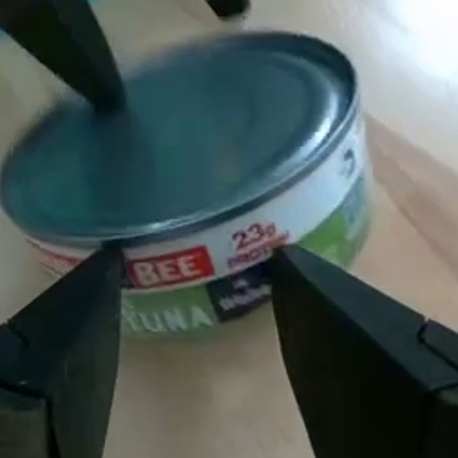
For my lab report, what is the width of the low round tin can?
A) 0.07 m
B) 0.04 m
=> A
The low round tin can is how far from the camera?
A) 0.08 m
B) 0.05 m
C) 0.18 m
D) 0.12 m
=> D
